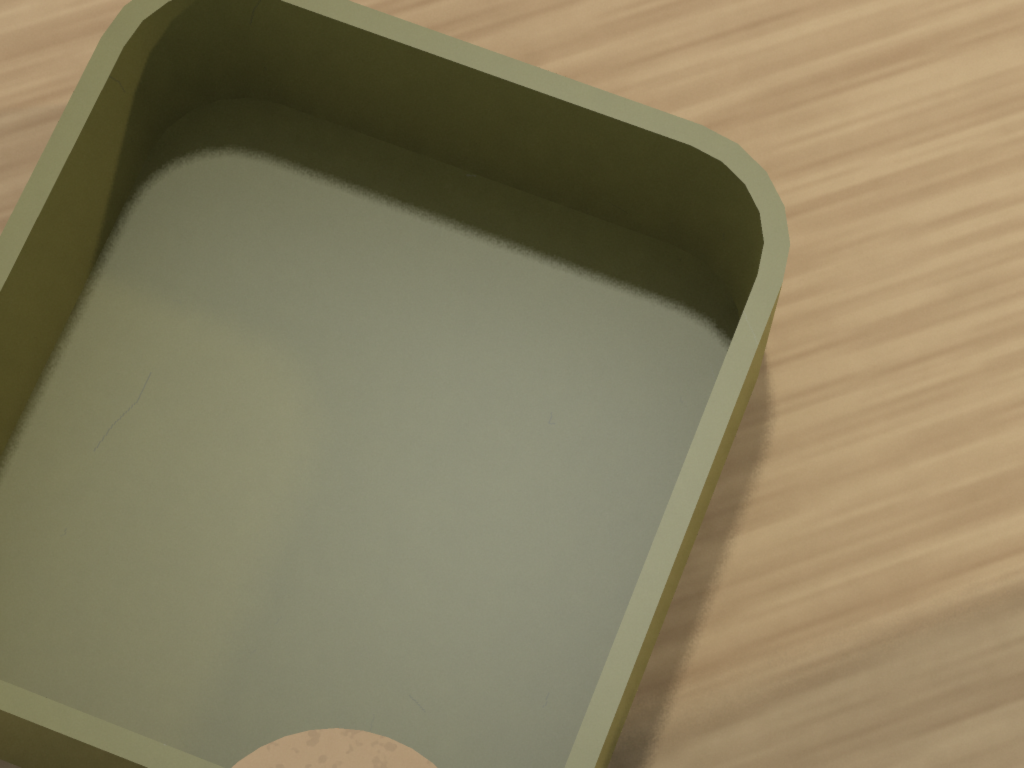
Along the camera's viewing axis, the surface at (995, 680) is 23.1 inches out.
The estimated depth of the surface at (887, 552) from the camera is 23.5 inches.
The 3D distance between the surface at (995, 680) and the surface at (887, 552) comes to 1.4 inches.
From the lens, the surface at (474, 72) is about 22.8 inches away.
